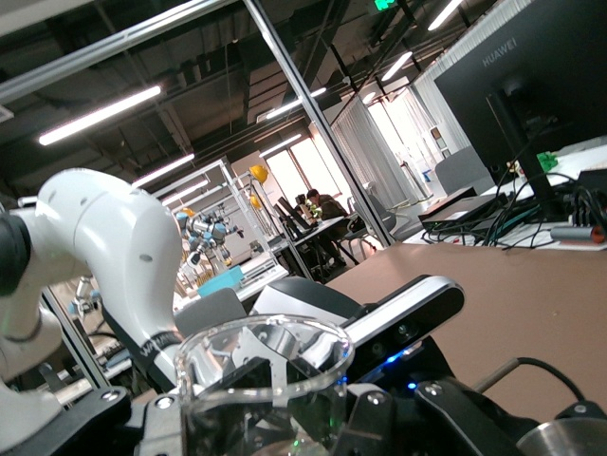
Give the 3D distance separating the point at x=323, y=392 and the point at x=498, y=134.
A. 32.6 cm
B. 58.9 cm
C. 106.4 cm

C

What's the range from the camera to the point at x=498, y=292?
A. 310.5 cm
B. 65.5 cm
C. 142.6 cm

B

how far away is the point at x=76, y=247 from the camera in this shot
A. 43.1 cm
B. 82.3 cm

A

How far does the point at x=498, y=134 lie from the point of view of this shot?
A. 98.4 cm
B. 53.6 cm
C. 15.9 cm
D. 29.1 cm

A

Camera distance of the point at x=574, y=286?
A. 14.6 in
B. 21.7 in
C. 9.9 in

B

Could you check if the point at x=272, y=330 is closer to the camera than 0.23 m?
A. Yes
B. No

A

